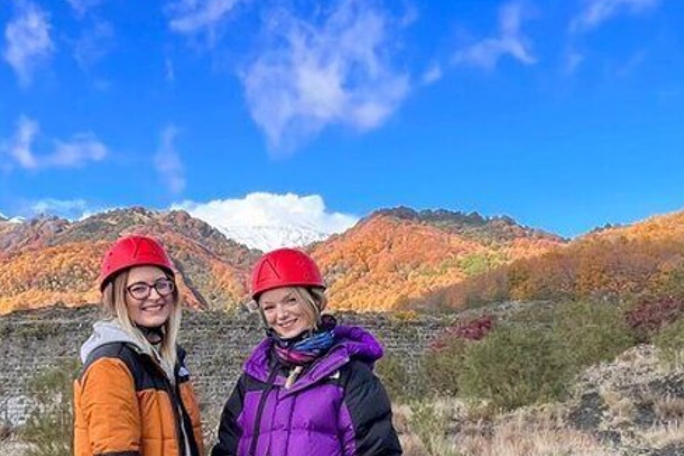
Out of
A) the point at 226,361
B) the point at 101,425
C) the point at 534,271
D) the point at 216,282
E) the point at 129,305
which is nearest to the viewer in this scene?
the point at 101,425

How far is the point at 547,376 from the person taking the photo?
47.2ft

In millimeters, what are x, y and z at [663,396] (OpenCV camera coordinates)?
(5137, 2711, 12301)

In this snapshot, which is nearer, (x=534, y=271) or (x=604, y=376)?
(x=604, y=376)

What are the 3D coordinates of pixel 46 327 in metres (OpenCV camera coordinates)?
(-9.30, 3.13, 23.26)

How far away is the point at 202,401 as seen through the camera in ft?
73.3

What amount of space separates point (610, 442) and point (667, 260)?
40.4m

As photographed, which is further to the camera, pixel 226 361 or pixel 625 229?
pixel 625 229

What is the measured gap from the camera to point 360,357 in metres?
2.26

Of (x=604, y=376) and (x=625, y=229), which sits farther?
(x=625, y=229)

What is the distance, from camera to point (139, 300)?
2376 millimetres

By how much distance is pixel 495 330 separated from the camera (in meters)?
16.7

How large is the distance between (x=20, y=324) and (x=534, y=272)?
3279 centimetres

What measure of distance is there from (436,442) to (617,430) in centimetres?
241

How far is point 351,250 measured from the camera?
260ft

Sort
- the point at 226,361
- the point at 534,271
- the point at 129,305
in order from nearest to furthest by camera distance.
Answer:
the point at 129,305 < the point at 226,361 < the point at 534,271

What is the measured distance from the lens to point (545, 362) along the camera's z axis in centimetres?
1447

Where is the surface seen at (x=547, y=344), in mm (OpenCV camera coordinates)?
(4024, 2308, 15058)

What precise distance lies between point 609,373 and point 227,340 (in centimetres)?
1180

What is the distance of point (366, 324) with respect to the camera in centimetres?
2516

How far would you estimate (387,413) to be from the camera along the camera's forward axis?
7.18 feet

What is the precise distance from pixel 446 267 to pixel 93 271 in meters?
32.2

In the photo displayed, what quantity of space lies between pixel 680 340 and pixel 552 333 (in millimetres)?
2978
